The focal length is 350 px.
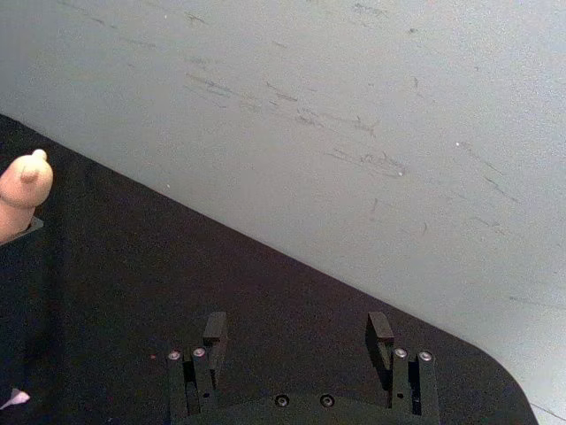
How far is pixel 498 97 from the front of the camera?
332 mm

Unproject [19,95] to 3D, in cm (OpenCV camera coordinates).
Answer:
(-36.7, -16.5, 48.4)

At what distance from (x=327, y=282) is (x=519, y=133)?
253 millimetres

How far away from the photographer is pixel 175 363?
12.9 centimetres

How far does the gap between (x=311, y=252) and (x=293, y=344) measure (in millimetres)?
142

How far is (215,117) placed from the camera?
0.417 m

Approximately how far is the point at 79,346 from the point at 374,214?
314mm

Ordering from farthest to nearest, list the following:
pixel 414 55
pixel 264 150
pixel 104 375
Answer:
1. pixel 264 150
2. pixel 414 55
3. pixel 104 375

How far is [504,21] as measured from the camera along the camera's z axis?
310 millimetres

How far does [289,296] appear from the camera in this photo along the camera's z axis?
378 mm

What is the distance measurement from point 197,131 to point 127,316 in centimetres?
23.5

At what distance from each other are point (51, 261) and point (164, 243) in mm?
105

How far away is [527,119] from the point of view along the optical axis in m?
0.331

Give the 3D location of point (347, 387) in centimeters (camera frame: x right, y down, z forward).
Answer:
(6.0, 15.8, 31.3)

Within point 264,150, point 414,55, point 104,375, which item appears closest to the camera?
point 104,375

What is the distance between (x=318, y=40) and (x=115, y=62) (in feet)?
0.832

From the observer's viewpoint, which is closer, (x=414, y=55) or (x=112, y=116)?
(x=414, y=55)

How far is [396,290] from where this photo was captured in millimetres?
433

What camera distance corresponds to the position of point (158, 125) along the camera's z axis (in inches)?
17.36

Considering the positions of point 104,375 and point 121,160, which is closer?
point 104,375

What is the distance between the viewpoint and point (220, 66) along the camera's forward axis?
0.395 meters

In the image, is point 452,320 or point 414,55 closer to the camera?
point 414,55

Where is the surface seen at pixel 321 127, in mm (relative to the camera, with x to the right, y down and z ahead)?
(45, -94, 388)
